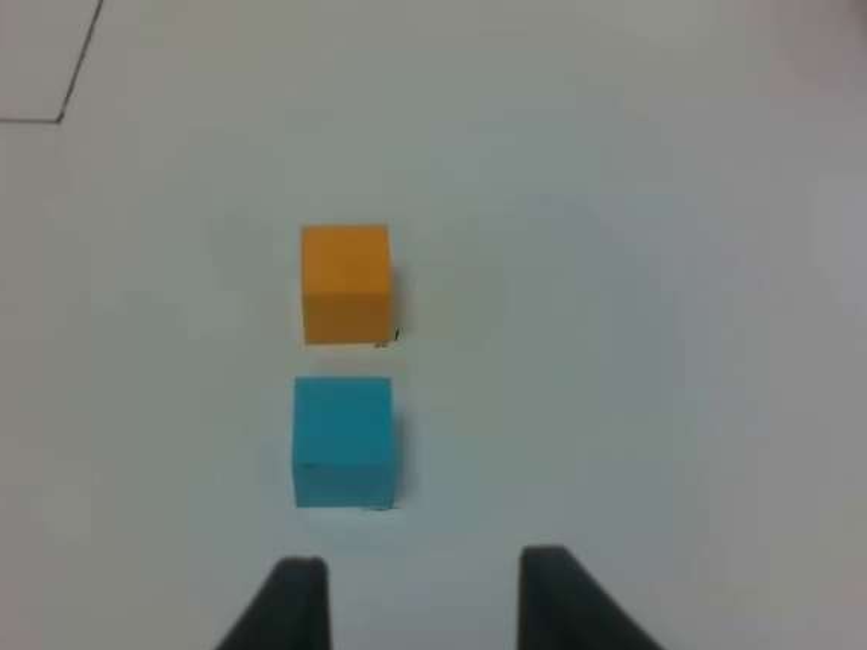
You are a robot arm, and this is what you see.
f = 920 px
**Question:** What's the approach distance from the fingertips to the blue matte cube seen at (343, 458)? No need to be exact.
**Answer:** 22 cm

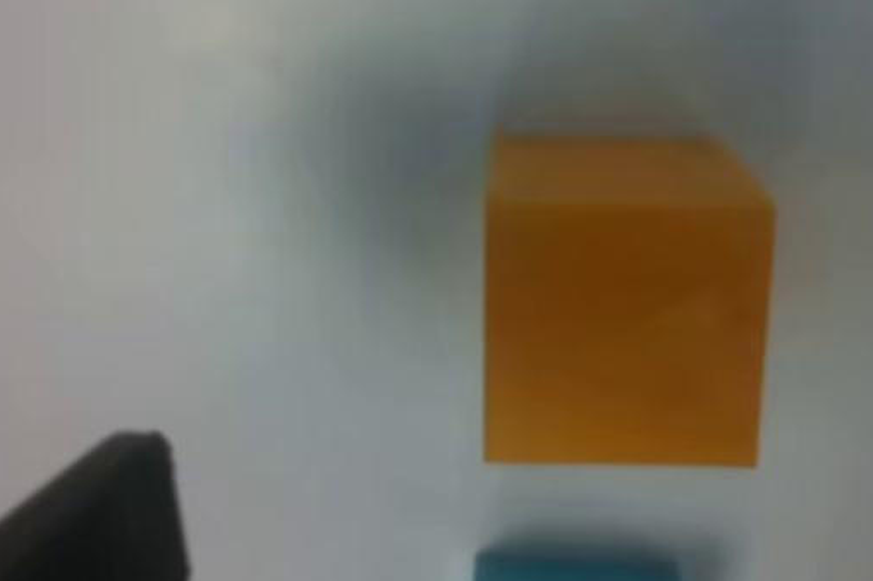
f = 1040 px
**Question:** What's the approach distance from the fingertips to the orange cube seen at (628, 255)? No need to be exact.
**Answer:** 4 cm

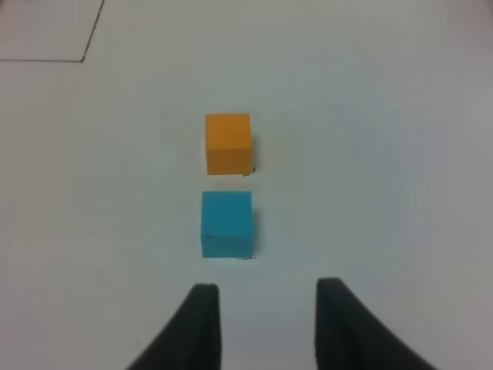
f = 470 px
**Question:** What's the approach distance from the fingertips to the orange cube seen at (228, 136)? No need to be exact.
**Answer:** 30 cm

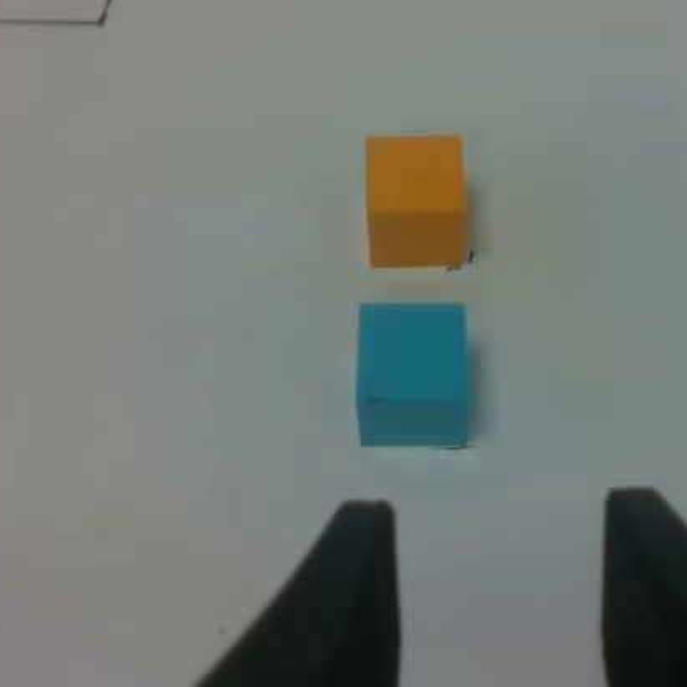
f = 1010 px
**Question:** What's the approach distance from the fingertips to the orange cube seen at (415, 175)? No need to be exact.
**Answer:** 31 cm

